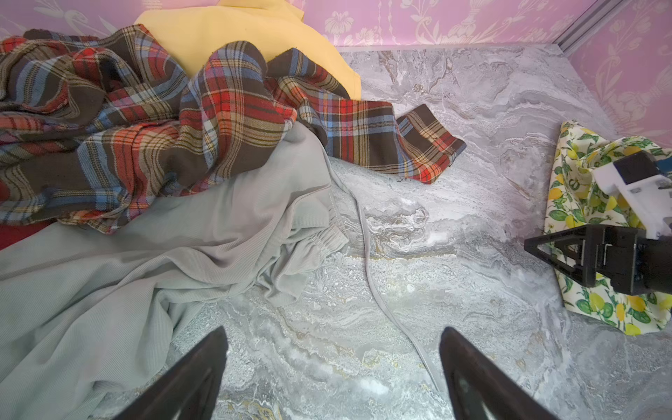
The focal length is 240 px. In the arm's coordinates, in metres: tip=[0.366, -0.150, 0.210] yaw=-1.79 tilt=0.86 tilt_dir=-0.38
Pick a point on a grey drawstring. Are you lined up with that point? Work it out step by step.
Grey drawstring: at (382, 302)
Where the gripper would land if lowered vertically: (300, 319)
Gap right in the image: about 0.100 m
Gap up in the image: about 0.017 m
Image right, in the arm's axes = (cos(yaw), sin(yaw)) = (cos(-1.79), sin(-1.79)) = (-0.217, -0.976)
Image up, in the arm's axes = (-sin(yaw), cos(yaw)) = (0.976, -0.217)
Move = gap right * image right + gap up * image up = 0.100 * (-0.217, -0.976) + 0.017 * (0.976, -0.217) = (-0.005, -0.101) m
Goal = tip + move = (0.366, -0.150) + (-0.005, -0.101) = (0.361, -0.251) m
Length of the move = sqrt((-0.005)^2 + (-0.101)^2) = 0.101 m
Lined up (within 0.02 m)? 0.101 >= 0.02, so no
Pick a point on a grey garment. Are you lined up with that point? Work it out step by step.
Grey garment: at (182, 254)
Where the gripper would land if lowered vertically: (300, 319)
Gap right in the image: about -0.118 m
Gap up in the image: about 0.058 m
Image right, in the arm's axes = (cos(yaw), sin(yaw)) = (cos(-1.79), sin(-1.79)) = (-0.217, -0.976)
Image up, in the arm's axes = (-sin(yaw), cos(yaw)) = (0.976, -0.217)
Move = gap right * image right + gap up * image up = -0.118 * (-0.217, -0.976) + 0.058 * (0.976, -0.217) = (0.082, 0.103) m
Goal = tip + move = (0.366, -0.150) + (0.082, 0.103) = (0.448, -0.047) m
Length of the move = sqrt(0.082^2 + 0.103^2) = 0.132 m
Lined up (within 0.02 m)? 0.132 >= 0.02, so no
